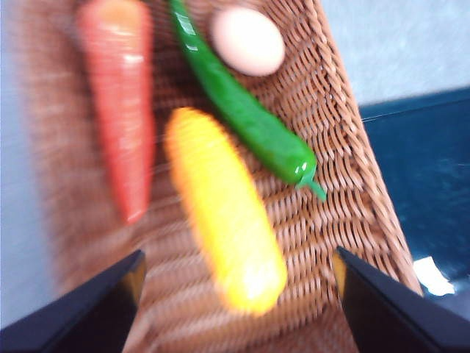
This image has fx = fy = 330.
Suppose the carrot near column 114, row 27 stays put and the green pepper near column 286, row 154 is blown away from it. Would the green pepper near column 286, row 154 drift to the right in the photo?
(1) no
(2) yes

(2)

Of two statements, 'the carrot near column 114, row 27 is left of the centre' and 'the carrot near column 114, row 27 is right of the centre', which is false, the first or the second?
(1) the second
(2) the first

(1)

